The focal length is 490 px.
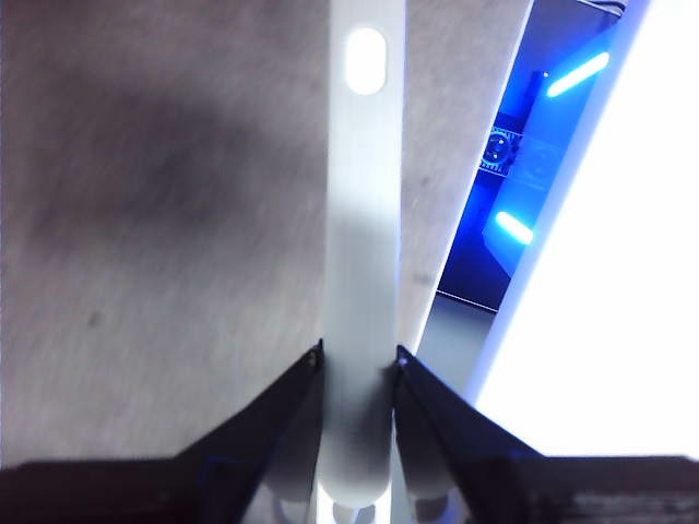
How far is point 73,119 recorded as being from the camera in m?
0.22

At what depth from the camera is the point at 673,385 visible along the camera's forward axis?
25.0cm

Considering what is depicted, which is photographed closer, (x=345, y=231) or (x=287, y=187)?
(x=345, y=231)

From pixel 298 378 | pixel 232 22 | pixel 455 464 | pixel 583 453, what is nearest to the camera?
pixel 455 464

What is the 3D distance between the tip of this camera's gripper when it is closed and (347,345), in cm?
2.1

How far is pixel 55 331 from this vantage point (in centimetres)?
24.5

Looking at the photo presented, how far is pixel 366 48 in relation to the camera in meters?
0.11

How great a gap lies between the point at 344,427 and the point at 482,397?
0.515 ft

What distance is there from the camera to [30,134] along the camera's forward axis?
22.4cm

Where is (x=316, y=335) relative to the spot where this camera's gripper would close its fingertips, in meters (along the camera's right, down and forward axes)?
(-0.021, 0.009, 0.111)

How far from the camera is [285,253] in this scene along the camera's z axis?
0.23 metres

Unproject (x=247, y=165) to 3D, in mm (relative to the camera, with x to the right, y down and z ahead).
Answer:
(-50, -44, 226)

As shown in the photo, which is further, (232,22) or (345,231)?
(232,22)

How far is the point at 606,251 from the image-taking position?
0.771ft

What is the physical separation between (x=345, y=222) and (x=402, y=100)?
30mm

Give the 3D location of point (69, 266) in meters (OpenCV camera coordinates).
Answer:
(-0.137, 0.002, 0.238)

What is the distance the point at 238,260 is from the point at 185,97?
7.6 centimetres

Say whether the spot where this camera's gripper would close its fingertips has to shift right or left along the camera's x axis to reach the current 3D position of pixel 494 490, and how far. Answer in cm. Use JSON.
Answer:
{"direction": "right", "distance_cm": 1.7}

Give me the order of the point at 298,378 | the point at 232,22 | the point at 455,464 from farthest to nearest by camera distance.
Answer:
the point at 232,22 > the point at 298,378 > the point at 455,464

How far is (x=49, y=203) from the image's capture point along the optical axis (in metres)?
0.23

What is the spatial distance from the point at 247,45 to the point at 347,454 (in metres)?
0.18

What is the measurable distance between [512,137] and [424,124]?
0.68 m

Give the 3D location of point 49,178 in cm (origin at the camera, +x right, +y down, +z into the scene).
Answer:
(-14.1, -3.9, 22.8)

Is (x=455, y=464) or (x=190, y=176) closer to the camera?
(x=455, y=464)

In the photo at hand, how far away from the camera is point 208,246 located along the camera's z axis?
0.23 m

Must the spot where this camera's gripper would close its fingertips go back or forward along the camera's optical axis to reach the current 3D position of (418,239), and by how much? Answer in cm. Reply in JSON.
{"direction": "forward", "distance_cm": 10.0}

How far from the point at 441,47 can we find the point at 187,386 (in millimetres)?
201
